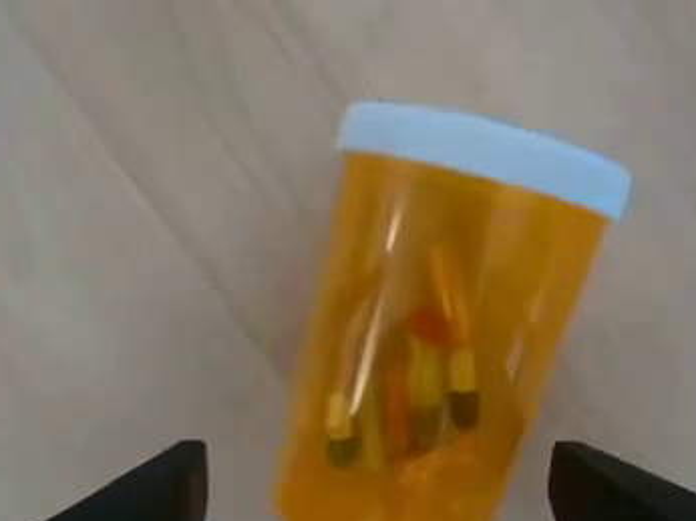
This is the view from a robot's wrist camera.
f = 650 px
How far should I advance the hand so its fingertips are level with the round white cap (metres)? 0.012 meters.
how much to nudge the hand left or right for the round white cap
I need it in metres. 0.012 meters right.
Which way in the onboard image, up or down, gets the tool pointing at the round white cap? Up.
